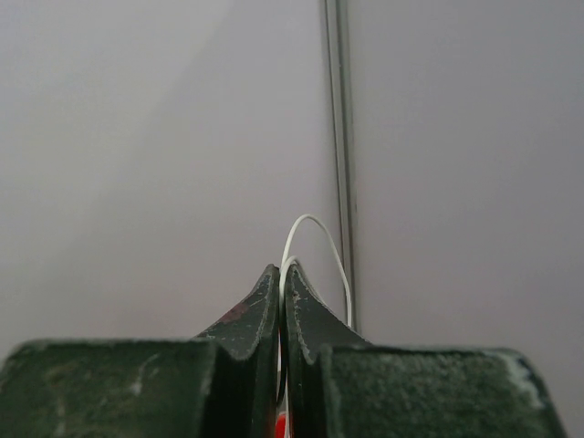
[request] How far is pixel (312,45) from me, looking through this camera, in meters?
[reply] around 0.613 m
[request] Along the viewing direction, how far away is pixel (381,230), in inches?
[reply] around 26.8 in
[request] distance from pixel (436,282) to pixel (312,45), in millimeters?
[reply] around 448 mm
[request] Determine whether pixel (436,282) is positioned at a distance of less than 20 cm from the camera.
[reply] no
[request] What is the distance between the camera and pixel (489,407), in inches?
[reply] around 1.2 in
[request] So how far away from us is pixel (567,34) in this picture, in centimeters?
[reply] around 32.2 cm
